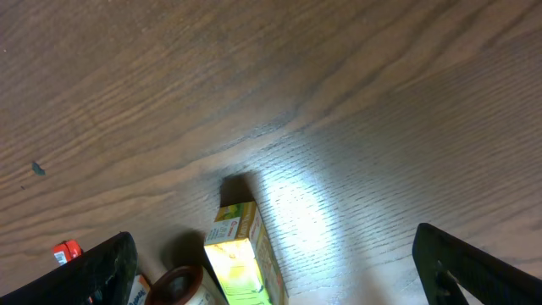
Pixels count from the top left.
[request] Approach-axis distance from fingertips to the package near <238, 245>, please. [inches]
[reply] 3.7 in.
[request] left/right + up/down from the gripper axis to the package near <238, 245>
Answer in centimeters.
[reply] Left 2.4 cm; down 8.5 cm.
